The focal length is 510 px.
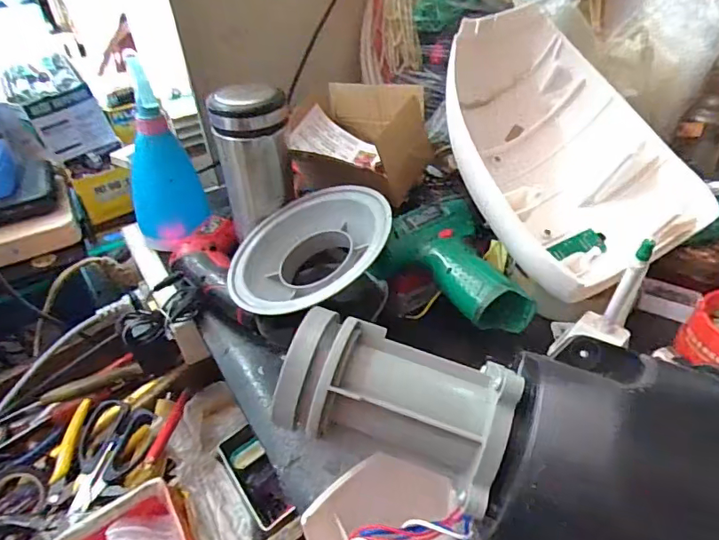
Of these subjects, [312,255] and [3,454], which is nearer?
[312,255]

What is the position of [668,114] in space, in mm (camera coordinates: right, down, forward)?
(338, -170, 556)

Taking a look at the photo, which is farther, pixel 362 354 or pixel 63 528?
pixel 63 528

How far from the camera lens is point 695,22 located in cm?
50.6

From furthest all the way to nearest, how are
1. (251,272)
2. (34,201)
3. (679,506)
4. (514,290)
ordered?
1. (34,201)
2. (251,272)
3. (514,290)
4. (679,506)

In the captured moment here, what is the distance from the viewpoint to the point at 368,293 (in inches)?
17.68

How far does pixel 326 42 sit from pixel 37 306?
49.7cm

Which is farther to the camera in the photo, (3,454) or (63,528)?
(3,454)

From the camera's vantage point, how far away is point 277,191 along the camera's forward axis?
0.499 meters

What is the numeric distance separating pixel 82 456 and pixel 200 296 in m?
0.224

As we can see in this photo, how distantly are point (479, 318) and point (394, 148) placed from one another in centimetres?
19.1

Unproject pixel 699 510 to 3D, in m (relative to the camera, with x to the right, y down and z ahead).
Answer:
(0.136, 0.096, 0.203)

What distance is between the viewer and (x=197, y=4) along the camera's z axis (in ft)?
1.850

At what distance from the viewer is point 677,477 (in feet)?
0.680

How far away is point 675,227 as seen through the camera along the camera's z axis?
0.458 meters

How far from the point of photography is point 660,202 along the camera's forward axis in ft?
1.550

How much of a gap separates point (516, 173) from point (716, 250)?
0.202 metres

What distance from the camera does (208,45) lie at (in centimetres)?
58.9

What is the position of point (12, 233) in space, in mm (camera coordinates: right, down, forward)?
(-408, -43, 600)

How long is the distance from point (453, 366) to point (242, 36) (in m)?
0.516

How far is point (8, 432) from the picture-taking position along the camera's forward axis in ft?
1.934

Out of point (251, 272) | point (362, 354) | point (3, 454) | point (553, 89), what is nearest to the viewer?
point (362, 354)

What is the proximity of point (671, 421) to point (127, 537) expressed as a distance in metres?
0.460
